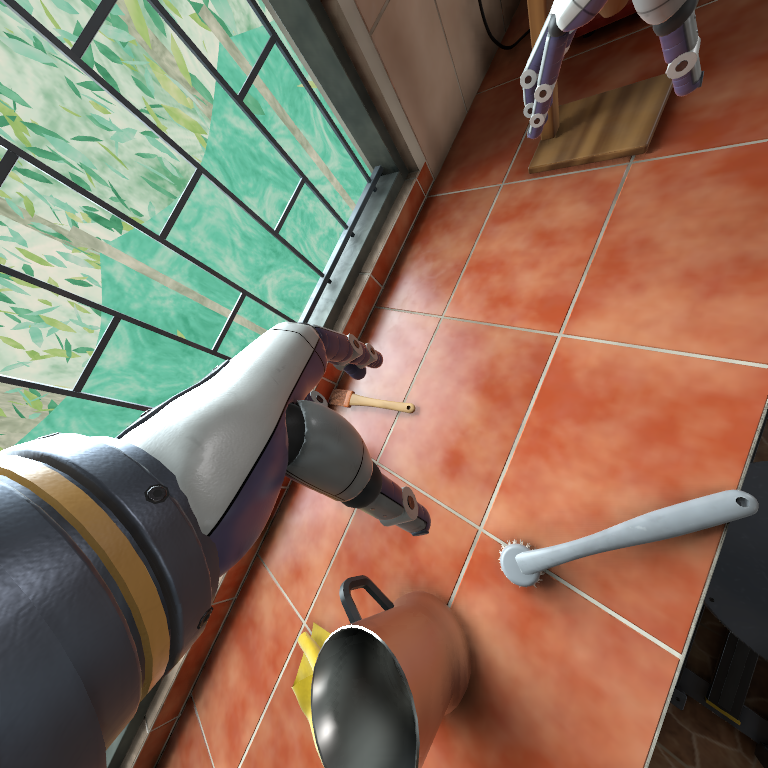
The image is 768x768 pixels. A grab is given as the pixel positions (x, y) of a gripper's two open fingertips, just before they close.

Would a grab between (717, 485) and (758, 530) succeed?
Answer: No

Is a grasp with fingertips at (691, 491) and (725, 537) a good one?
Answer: No

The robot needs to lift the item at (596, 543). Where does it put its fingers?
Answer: [[600, 515], [625, 557]]

